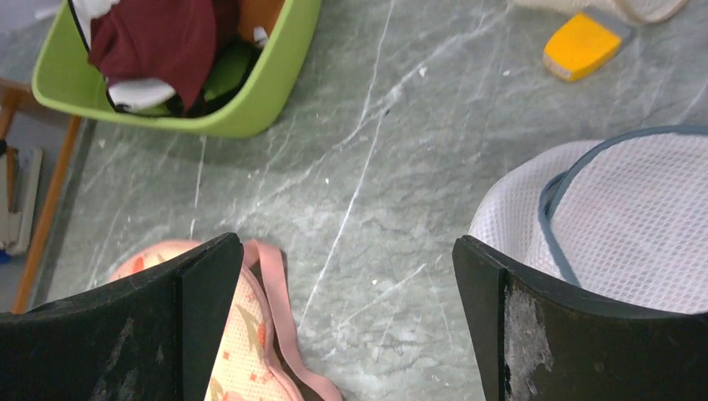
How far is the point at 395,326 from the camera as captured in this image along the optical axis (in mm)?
297

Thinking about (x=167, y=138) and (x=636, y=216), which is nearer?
(x=636, y=216)

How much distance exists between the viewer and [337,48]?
39.6cm

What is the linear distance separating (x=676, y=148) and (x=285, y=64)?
311 millimetres

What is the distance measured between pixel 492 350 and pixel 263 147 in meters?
0.337

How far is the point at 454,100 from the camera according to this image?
333 millimetres

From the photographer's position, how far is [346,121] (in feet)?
1.202

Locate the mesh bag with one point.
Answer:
(618, 217)

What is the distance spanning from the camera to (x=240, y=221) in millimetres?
378

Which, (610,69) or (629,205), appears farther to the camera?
(610,69)

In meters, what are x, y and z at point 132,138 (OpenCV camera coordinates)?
(-0.300, -0.080, 0.473)

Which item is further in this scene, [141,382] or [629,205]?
[629,205]

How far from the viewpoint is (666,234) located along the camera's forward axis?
21.4 cm

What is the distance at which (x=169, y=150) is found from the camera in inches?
17.41

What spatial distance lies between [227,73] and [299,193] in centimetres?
17.4

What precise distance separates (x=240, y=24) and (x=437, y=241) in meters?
0.316

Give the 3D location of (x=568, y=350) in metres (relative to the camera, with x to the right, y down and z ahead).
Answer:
(0.039, 0.028, 0.067)

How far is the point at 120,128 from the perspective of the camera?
48.6cm
